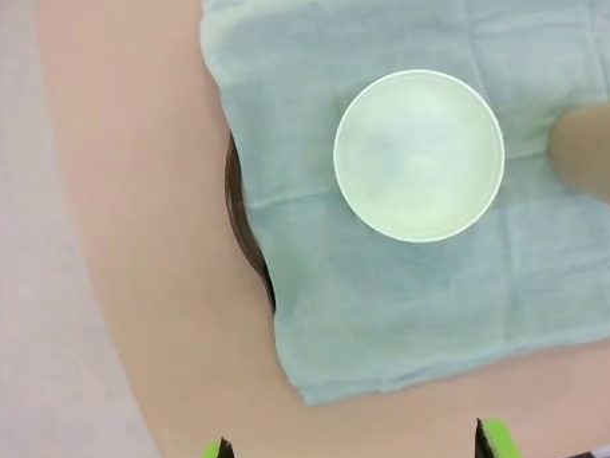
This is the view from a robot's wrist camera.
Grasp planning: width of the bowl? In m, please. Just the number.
0.120
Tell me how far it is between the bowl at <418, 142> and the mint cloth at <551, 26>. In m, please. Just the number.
0.152
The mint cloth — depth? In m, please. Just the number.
0.328
